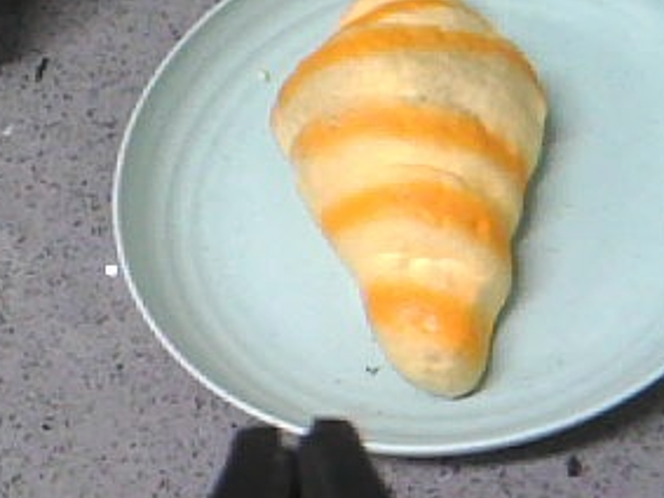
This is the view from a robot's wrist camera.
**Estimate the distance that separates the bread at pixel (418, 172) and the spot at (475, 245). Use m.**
0.026 meters

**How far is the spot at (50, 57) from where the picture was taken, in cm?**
44.1 centimeters

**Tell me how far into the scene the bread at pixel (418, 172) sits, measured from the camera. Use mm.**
324 millimeters

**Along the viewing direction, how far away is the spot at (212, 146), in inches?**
15.5 inches

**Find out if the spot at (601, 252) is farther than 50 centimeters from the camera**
nope

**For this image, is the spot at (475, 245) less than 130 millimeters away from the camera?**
nope

